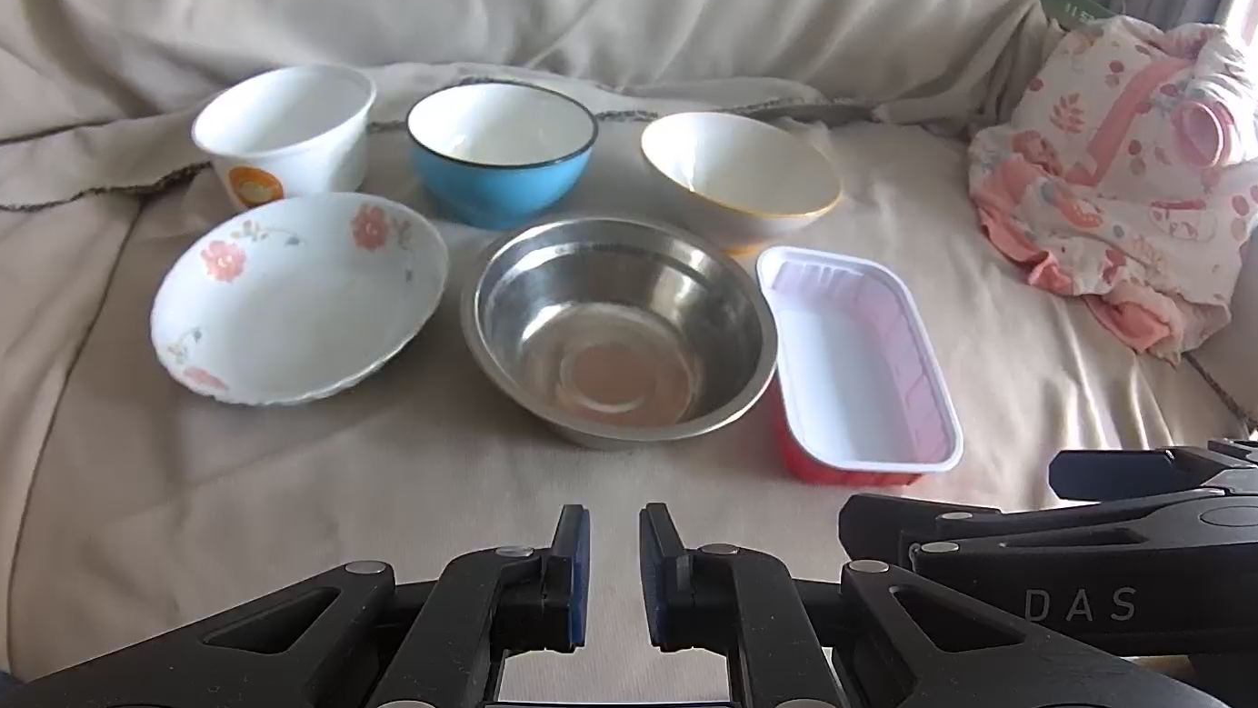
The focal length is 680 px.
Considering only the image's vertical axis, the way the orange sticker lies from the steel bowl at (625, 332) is up.
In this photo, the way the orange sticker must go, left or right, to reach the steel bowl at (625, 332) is right.
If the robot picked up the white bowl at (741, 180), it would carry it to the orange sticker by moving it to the left in the frame.
